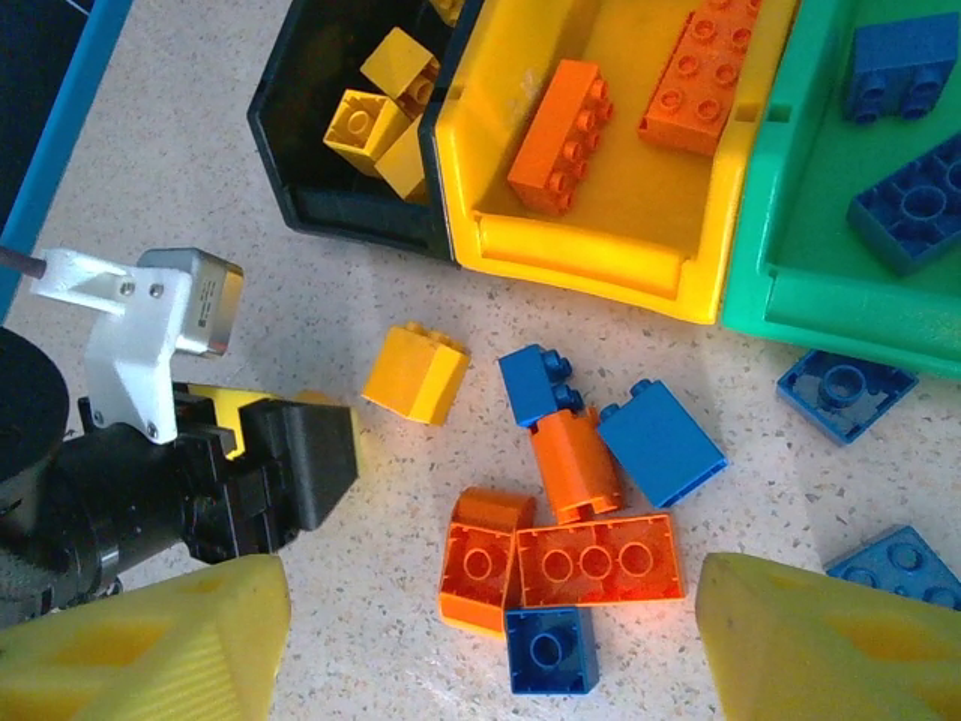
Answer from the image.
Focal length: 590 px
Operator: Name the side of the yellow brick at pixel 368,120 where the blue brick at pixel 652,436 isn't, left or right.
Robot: Left.
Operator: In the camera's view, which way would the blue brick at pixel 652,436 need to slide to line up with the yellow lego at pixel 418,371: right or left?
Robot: Left.
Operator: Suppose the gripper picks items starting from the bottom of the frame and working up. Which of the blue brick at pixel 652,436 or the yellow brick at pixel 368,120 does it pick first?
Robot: The blue brick.
